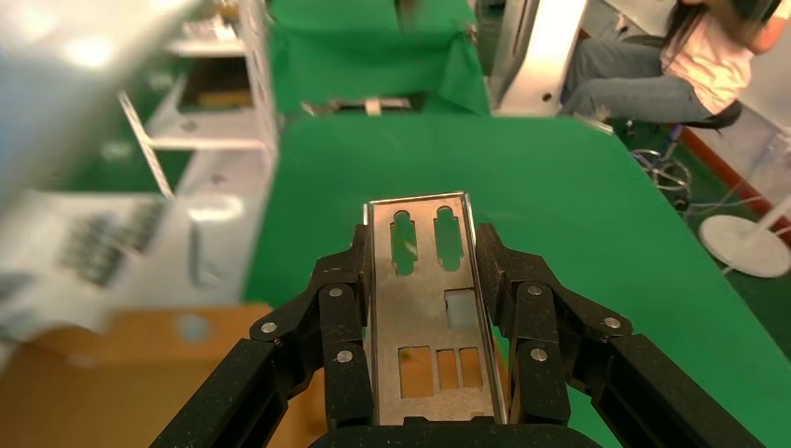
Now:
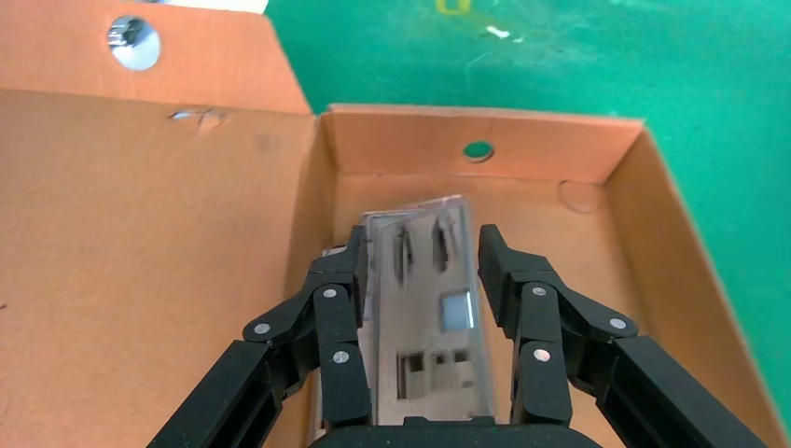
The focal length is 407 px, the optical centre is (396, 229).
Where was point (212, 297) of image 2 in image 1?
out of view
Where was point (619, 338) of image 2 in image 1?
on the gripper
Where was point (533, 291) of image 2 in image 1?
on the gripper
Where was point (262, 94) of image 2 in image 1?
hidden
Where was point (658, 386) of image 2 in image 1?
on the gripper
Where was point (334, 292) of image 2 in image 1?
on the gripper
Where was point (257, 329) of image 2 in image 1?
on the gripper
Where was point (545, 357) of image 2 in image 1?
on the gripper
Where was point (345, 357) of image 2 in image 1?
on the gripper
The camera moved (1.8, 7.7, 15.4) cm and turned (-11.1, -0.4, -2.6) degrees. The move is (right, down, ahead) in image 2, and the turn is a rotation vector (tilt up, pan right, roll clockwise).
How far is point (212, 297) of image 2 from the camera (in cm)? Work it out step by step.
In image 1: out of view, so can't triangulate
Estimated depth ≈ 15.6 cm
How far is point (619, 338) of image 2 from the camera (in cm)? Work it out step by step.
In image 1: it moves with the camera, so can't triangulate
Estimated depth ≈ 9.9 cm
